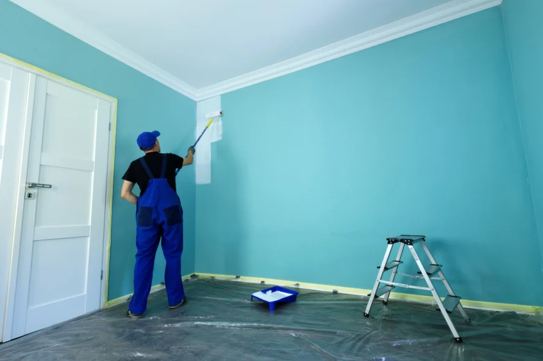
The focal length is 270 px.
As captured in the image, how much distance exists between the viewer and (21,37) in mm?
2055

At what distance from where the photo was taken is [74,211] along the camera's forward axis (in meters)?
2.27

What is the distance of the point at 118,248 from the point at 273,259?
1582 millimetres

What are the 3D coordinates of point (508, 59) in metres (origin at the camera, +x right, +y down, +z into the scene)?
(1.91, -0.97, 2.20)

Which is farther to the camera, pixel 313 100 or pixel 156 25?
pixel 313 100

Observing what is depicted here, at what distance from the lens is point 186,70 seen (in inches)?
128

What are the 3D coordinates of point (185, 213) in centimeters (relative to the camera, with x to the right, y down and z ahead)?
(-109, 41, 340)

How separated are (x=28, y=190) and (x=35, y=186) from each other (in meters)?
0.05

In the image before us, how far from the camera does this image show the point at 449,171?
229cm

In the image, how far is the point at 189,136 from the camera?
3.58 metres

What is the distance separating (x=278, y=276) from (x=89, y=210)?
77.4 inches

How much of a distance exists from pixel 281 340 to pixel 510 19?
292 cm

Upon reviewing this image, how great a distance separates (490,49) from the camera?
2.25 m

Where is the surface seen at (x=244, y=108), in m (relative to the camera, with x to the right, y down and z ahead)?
(-0.34, -0.91, 3.41)

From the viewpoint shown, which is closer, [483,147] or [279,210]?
[483,147]

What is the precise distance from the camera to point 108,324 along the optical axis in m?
2.01

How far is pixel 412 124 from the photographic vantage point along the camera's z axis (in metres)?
2.47

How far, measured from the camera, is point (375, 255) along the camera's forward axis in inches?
98.7

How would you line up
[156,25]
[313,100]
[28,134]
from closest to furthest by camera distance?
[28,134] < [156,25] < [313,100]

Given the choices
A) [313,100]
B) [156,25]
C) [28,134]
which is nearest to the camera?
[28,134]

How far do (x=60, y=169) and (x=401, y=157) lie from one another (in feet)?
9.65

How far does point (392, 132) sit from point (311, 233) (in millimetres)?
1269

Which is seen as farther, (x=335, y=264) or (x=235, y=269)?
(x=235, y=269)
